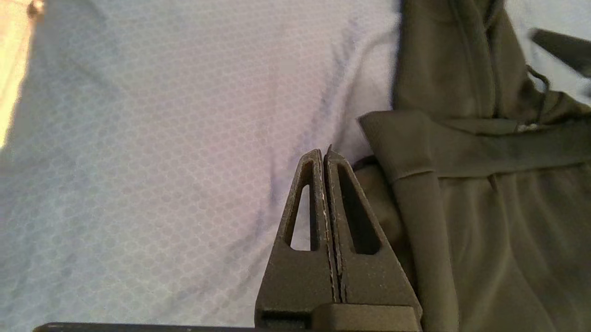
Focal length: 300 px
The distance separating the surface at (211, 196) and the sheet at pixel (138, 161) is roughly 5.9 cm.
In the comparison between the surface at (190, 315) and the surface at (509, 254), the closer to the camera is the surface at (190, 315).
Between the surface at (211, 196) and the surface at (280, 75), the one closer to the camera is the surface at (211, 196).
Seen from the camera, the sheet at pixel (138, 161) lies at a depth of 22.2 cm.
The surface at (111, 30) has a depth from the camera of 23.9 cm.
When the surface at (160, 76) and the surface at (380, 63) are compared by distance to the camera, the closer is the surface at (160, 76).
